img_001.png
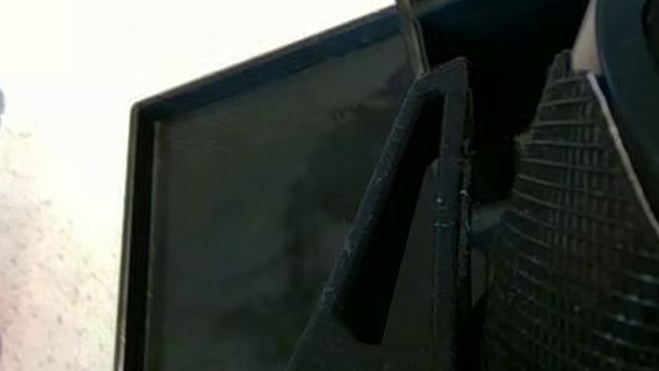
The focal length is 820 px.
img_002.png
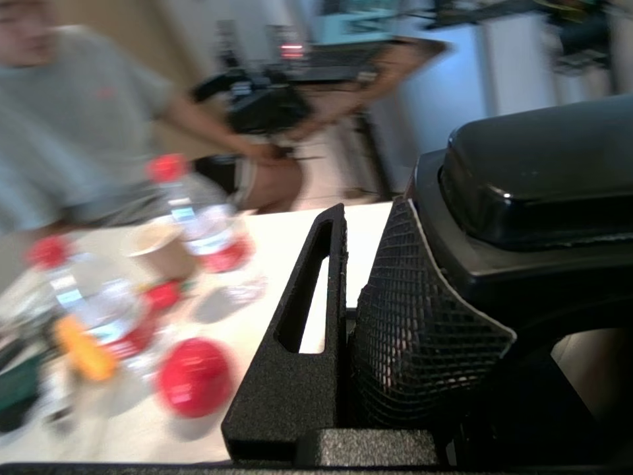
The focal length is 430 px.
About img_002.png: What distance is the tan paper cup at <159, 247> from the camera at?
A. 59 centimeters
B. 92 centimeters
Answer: A
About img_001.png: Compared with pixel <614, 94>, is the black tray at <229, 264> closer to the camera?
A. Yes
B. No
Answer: B
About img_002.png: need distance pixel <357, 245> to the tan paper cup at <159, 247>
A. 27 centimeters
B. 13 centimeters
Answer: A
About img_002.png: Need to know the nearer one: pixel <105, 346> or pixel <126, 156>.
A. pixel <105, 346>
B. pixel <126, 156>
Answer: A
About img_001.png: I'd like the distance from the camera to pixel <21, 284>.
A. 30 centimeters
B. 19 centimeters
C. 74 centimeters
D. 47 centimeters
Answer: D
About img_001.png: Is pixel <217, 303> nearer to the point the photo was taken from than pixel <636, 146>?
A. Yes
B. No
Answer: B
